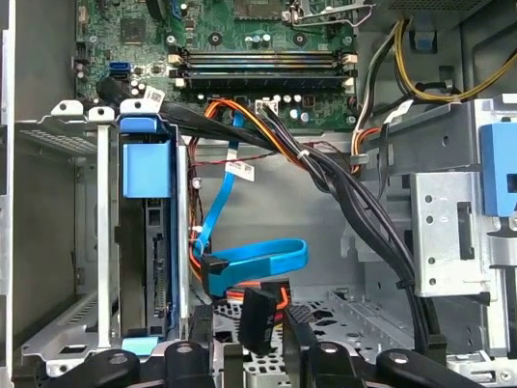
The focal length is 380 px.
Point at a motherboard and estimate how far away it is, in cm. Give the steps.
Pixel: (183, 16)
Edge pixels: (77, 35), (354, 35)
Apparent span = 354 - 77 = 277 px
True span: about 24.3 cm
Distance = focal length * true span / apparent span = 380 * 24.3 / 277 = 33.3 cm
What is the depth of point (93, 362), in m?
0.105
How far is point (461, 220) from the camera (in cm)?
18.8
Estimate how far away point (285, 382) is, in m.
0.172
